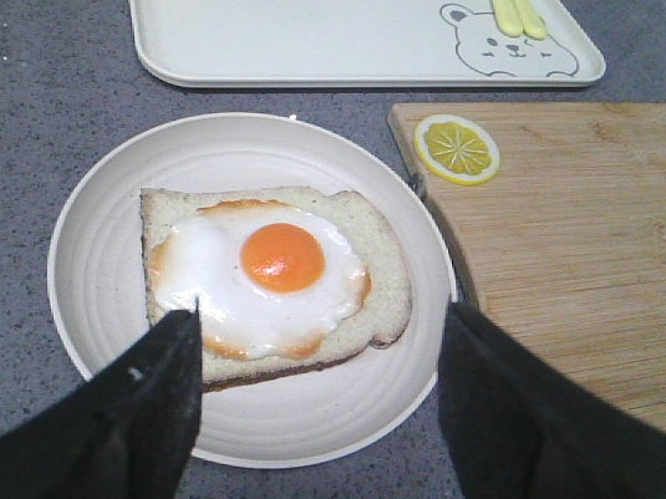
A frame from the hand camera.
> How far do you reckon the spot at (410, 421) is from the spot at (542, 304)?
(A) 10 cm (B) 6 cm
(A)
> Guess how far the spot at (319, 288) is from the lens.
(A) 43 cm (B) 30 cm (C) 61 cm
(B)
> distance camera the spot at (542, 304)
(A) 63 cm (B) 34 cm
(B)
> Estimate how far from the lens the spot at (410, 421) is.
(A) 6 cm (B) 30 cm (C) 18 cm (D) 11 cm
(B)
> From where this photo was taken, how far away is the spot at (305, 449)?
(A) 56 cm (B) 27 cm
(B)
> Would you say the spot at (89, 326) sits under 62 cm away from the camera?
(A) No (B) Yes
(B)
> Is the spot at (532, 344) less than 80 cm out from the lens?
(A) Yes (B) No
(A)
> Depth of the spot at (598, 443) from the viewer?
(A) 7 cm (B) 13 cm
(A)
